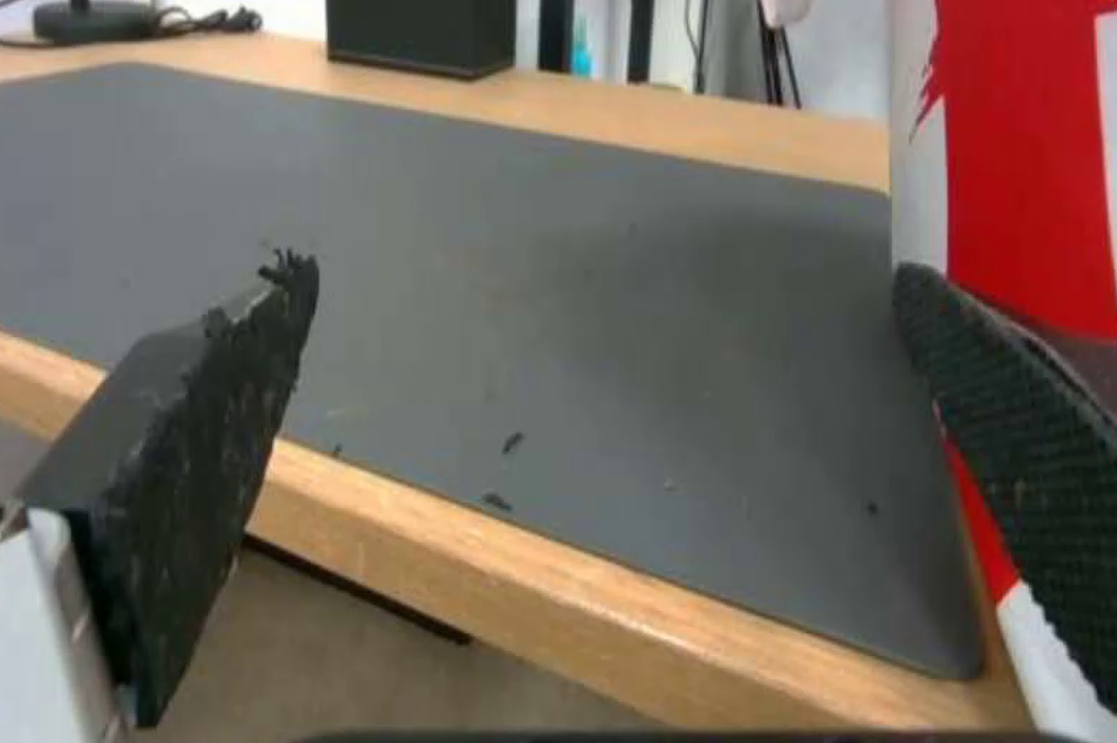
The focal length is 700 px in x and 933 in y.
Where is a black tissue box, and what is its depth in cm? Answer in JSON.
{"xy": [418, 13], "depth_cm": 80.1}
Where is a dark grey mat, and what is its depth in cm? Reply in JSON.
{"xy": [438, 252], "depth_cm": 41.2}
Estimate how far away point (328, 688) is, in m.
1.21
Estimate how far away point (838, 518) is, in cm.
24.1
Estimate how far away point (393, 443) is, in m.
0.27
